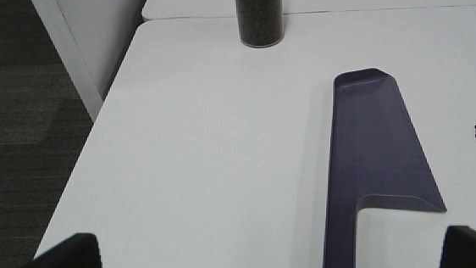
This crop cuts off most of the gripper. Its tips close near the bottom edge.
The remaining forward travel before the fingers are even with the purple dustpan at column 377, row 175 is 0.297 metres.
